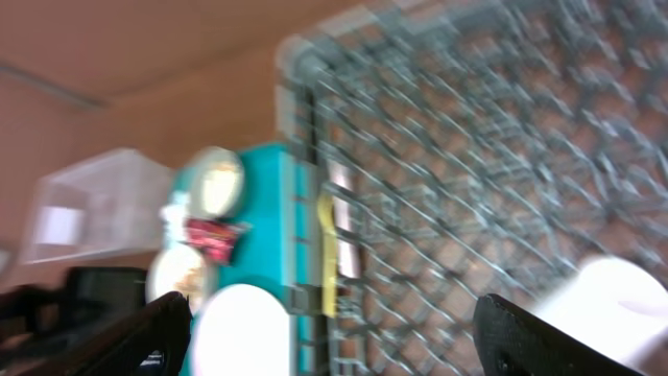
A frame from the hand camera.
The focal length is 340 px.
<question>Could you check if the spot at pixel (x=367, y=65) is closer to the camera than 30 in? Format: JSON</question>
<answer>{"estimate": true}</answer>
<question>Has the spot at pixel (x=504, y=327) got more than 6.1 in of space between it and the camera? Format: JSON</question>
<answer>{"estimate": false}</answer>
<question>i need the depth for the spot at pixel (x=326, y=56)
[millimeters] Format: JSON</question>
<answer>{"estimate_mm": 484}</answer>
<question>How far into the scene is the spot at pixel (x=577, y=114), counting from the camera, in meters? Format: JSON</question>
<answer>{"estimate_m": 0.357}</answer>
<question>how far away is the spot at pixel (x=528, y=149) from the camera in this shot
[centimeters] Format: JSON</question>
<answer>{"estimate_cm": 37.4}</answer>
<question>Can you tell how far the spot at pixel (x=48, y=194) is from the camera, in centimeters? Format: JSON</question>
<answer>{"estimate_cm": 73.3}</answer>
